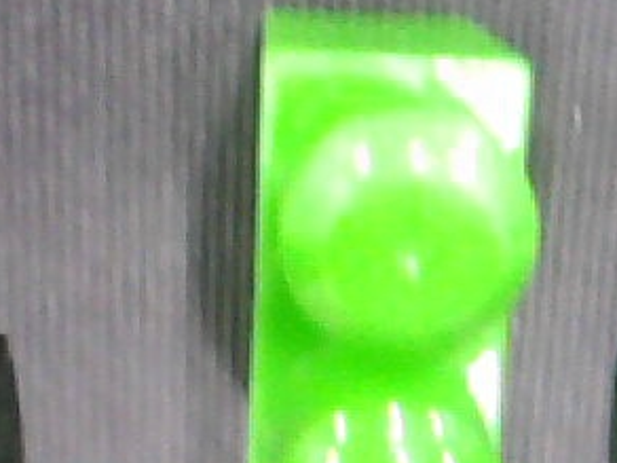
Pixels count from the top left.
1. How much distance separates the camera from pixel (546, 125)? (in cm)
~16 cm
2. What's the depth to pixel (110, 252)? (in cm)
~17 cm
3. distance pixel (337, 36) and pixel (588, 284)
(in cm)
~7 cm
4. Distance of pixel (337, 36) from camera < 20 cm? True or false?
True
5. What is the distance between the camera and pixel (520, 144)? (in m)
~0.13 m
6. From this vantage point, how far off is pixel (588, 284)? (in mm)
~173 mm
